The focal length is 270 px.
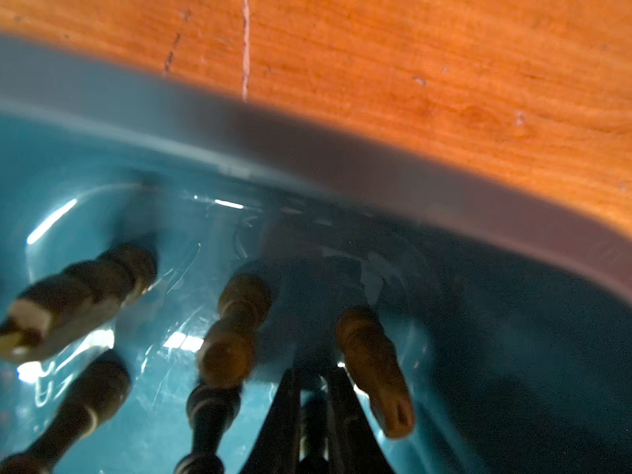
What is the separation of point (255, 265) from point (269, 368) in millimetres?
38

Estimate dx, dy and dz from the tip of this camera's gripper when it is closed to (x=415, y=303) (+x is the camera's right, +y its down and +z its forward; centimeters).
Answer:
(3.6, -2.6, 0.1)

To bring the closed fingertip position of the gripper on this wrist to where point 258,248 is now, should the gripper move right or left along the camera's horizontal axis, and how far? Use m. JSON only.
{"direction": "left", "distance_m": 0.019}

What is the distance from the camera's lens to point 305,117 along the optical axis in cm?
8.4

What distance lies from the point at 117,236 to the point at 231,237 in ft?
0.114

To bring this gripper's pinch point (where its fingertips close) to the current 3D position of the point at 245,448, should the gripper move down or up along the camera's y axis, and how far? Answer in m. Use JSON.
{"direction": "down", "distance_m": 0.030}

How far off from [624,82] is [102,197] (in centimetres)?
17.5

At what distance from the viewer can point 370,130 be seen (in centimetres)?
8.8

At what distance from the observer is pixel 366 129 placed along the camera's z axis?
0.286ft

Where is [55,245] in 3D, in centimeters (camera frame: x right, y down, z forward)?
(-8.0, 0.2, 8.1)

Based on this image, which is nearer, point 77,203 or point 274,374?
point 77,203

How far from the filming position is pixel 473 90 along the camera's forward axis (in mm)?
87

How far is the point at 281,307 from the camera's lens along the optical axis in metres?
0.094

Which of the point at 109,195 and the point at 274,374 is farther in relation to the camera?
the point at 274,374

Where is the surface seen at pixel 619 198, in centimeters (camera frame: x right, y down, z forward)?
(11.4, -1.3, 10.0)

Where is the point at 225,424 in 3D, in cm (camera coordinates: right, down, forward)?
(-2.9, 5.7, 8.8)

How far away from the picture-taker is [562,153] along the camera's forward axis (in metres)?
0.094

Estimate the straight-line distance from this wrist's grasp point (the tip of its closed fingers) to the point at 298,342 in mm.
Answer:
14

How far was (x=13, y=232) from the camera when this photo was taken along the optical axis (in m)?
0.078

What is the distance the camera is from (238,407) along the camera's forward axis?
0.321ft

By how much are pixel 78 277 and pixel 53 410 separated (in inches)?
2.77

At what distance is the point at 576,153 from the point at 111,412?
0.592ft

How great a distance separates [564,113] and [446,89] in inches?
1.72

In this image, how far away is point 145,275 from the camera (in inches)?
3.25
